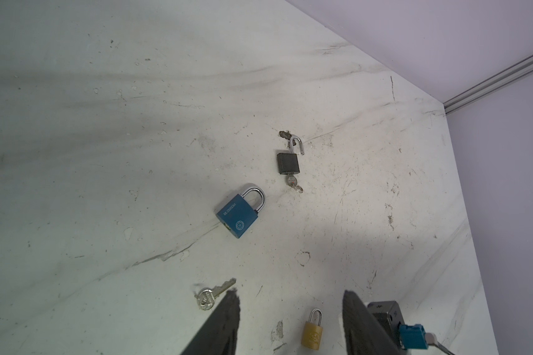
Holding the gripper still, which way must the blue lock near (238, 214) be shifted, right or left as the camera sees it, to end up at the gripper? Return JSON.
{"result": "right"}

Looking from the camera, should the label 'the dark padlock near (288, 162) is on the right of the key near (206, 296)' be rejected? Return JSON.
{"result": "no"}

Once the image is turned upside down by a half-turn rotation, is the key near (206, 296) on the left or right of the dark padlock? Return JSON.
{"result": "right"}

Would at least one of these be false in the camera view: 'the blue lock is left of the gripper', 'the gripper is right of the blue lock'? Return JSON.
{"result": "no"}

